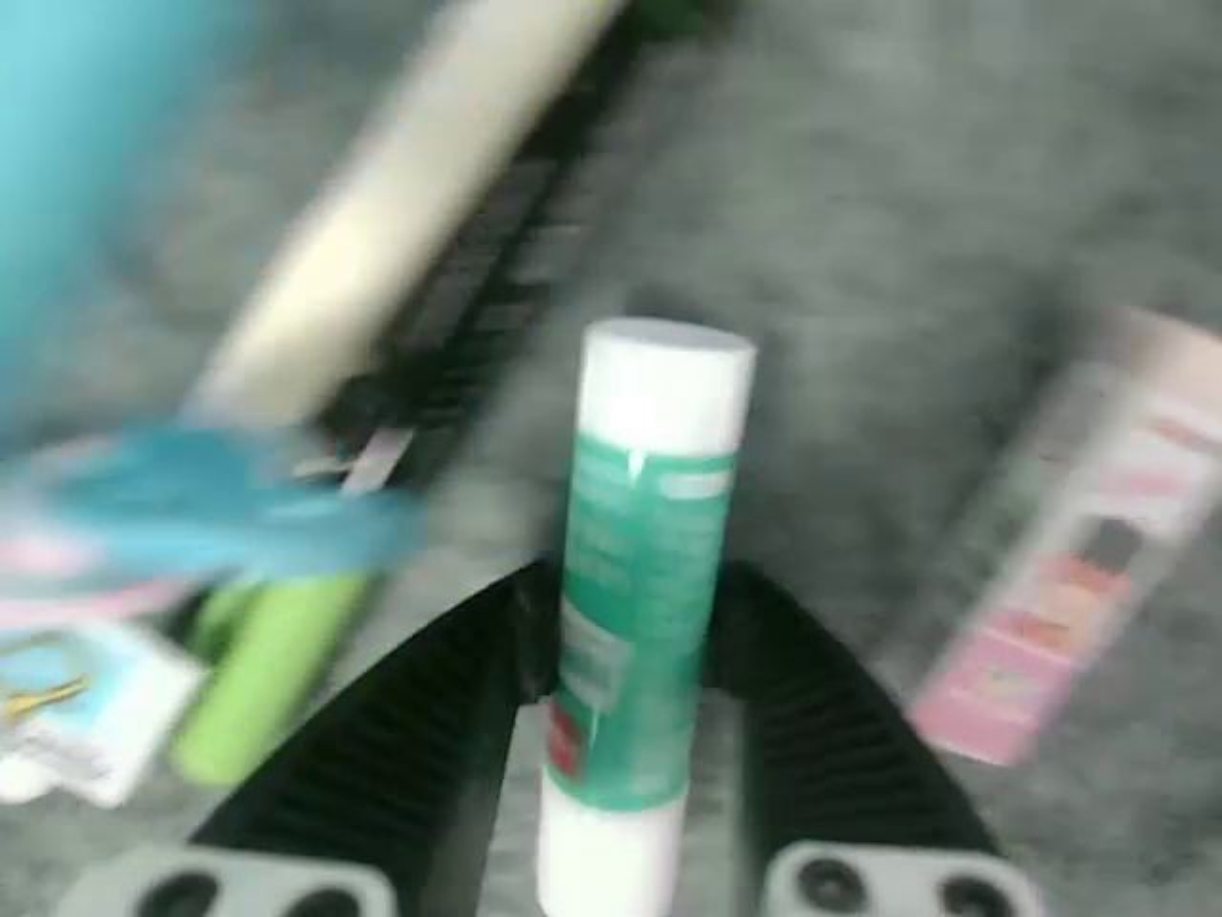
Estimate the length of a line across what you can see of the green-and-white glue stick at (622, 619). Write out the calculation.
Actual span ≈ 1.9 cm
Edges: (560, 611), (707, 632)
Span in the image = √((707 - 560)² + (632 - 611)²) = 148 px
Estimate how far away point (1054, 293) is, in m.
0.107
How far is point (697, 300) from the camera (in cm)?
10.6
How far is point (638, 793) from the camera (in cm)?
11.4
